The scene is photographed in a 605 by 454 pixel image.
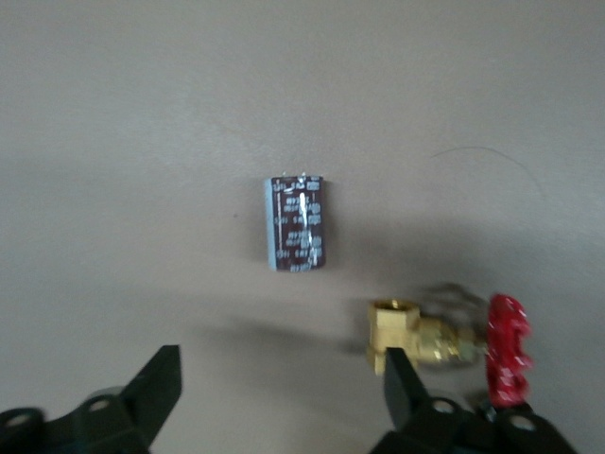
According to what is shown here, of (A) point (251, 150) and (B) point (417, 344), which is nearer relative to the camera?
(B) point (417, 344)

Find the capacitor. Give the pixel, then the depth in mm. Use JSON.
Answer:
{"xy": [296, 223], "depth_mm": 180}

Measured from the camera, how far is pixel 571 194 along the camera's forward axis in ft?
0.628

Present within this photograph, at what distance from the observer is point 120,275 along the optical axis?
0.697 ft

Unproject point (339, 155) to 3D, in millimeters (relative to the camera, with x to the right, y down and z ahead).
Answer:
(19, -41, 198)

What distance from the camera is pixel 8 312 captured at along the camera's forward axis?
21.9 cm

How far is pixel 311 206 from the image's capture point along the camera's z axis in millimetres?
180

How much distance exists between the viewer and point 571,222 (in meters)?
0.193

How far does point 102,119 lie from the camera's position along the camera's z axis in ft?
0.673

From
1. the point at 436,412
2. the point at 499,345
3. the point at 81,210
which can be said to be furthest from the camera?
the point at 81,210

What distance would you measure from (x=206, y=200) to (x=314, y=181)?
6.6 cm

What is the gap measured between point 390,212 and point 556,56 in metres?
0.115

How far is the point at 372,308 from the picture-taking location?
0.195m

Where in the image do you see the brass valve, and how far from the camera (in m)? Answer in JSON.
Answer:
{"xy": [444, 339], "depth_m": 0.179}

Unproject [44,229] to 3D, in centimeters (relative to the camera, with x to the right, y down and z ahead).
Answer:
(-15.3, -0.1, 21.3)

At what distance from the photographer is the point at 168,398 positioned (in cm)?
13.9

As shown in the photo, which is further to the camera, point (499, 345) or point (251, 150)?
point (251, 150)

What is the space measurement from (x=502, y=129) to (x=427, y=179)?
0.046 meters

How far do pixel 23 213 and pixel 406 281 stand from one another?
225 mm
